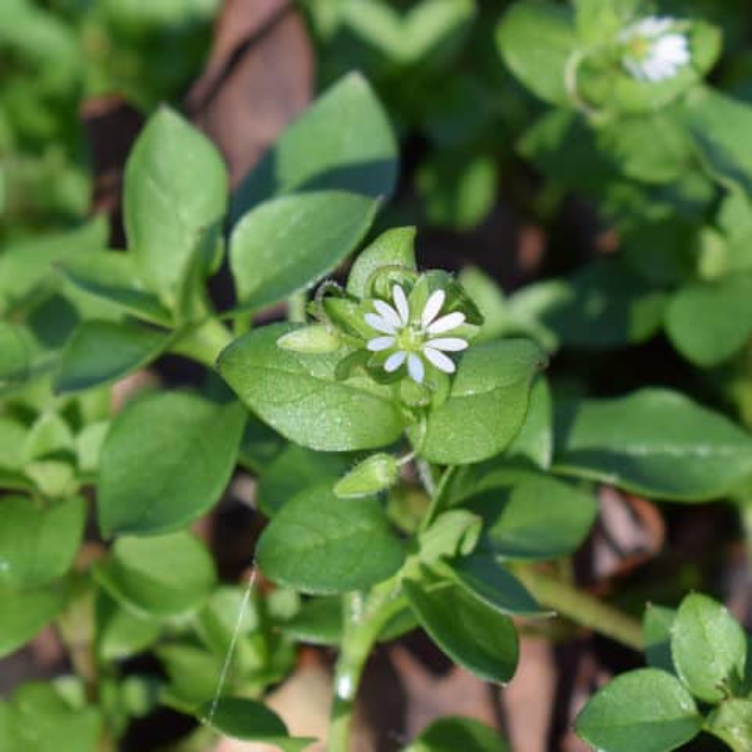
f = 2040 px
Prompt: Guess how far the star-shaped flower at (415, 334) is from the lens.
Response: Approximately 17.4 centimetres.

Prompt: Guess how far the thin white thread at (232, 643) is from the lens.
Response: Approximately 20.1 centimetres.

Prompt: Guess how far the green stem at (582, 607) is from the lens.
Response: Approximately 21.1 centimetres.

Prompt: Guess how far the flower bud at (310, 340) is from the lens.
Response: Approximately 17.3 centimetres.

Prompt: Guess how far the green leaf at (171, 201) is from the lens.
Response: Approximately 20.4 centimetres.

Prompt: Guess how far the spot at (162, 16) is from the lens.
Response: Approximately 27.2 centimetres.

